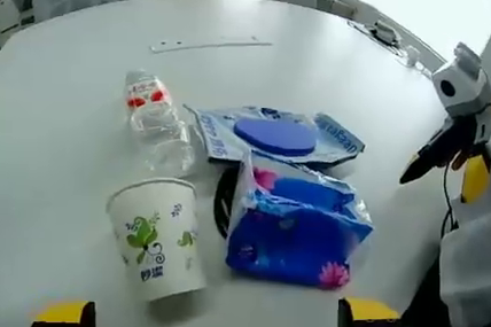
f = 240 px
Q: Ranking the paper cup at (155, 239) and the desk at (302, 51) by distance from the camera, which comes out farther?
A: The desk
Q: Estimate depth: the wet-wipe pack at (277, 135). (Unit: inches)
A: 10.6 in
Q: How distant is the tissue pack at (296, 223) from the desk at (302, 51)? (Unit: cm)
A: 53.3 cm
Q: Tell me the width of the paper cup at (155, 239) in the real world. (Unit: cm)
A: 5.8 cm
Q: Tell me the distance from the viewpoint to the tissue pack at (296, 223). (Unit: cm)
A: 18.9 cm
